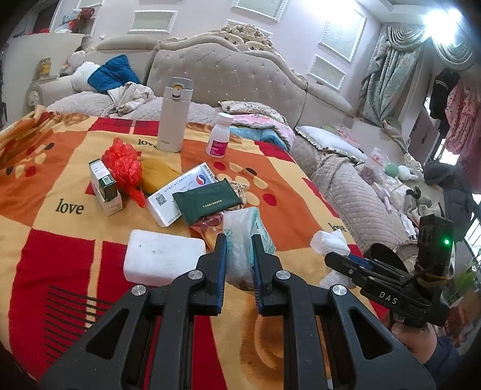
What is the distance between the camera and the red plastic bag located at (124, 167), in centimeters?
22.1 cm
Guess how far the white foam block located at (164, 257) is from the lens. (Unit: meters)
0.172 m
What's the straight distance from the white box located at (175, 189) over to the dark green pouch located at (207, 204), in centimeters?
5.0 cm
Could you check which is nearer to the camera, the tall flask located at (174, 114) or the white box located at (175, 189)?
the white box
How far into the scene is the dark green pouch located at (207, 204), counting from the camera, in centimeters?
25.2 cm
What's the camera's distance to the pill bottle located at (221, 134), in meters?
0.421 m
